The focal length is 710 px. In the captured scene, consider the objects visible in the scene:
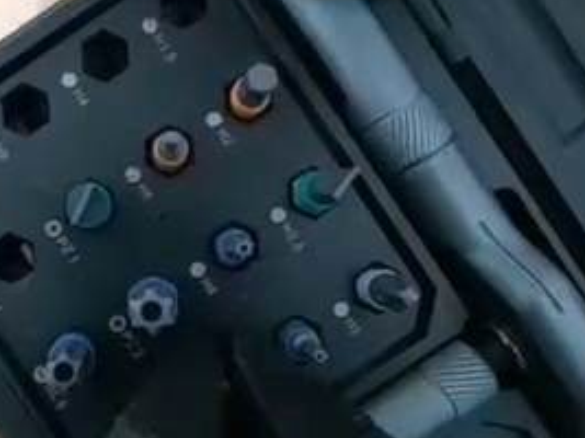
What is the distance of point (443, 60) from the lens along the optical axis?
0.401 feet

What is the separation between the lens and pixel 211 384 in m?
0.084

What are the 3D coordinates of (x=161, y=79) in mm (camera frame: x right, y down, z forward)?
(-21, -22, 110)

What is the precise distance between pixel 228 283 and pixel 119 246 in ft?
0.058

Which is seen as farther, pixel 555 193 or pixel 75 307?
pixel 555 193

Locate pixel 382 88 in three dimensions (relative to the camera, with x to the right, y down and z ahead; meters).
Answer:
(0.013, -0.019, 0.113)

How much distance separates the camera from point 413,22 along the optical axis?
121 millimetres

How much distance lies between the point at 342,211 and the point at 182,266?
2.6cm

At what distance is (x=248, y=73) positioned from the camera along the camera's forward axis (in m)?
0.111

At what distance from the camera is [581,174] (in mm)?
126

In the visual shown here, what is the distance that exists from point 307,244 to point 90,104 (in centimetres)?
4.0

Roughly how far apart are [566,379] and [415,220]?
0.033m

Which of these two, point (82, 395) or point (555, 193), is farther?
point (555, 193)

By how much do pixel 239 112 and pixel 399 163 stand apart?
0.026 meters

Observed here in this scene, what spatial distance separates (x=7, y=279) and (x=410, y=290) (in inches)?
2.44

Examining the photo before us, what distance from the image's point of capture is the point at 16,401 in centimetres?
10.0

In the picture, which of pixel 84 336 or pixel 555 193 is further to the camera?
pixel 555 193

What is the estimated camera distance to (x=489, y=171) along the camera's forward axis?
12.1 centimetres

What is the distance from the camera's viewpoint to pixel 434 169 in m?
0.115

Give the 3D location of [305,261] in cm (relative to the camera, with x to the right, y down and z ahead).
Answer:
(0.2, 0.7, 11.1)

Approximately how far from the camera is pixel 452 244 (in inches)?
4.52
